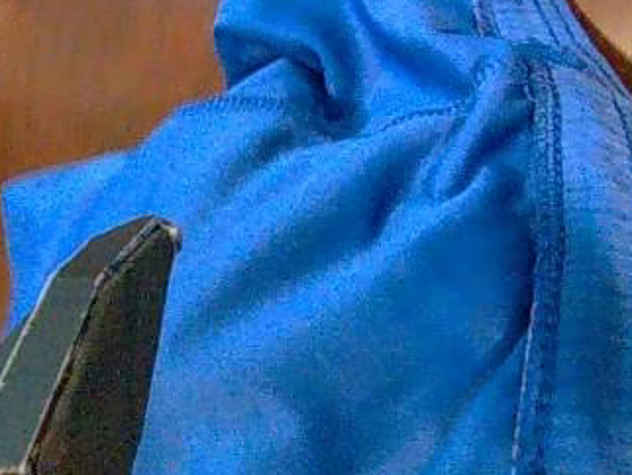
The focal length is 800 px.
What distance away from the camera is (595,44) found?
22.5 centimetres

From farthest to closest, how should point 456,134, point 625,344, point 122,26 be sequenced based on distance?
point 122,26 → point 456,134 → point 625,344

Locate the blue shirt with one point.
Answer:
(379, 265)

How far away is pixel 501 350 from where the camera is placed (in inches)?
5.73

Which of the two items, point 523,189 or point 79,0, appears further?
point 79,0

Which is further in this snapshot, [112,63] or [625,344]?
[112,63]

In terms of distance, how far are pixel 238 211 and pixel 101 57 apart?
0.851 feet

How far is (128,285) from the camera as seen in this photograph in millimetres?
94

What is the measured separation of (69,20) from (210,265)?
0.305 meters

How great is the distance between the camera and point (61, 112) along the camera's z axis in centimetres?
43.3

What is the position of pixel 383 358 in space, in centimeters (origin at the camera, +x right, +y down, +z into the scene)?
(1.2, 2.1, 14.6)

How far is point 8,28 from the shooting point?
0.471m

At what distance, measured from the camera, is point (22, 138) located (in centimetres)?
46.3

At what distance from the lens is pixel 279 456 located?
141 millimetres

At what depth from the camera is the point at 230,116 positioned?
209 millimetres

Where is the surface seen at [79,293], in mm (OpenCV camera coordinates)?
(-25, 6, 86)

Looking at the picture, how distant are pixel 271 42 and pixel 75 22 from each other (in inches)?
8.72

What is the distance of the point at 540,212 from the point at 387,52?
82mm
